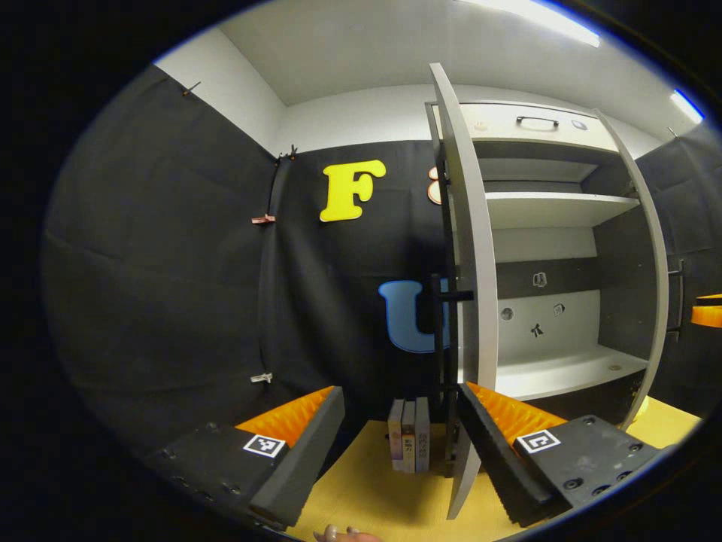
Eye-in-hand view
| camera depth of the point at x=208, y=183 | 57.5 centimetres. |
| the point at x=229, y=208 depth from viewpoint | 67.2 centimetres. |
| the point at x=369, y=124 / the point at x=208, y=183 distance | 106.2 centimetres. |
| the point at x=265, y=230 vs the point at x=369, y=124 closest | The point at x=265, y=230. |
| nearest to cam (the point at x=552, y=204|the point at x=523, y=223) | The point at x=552, y=204. |
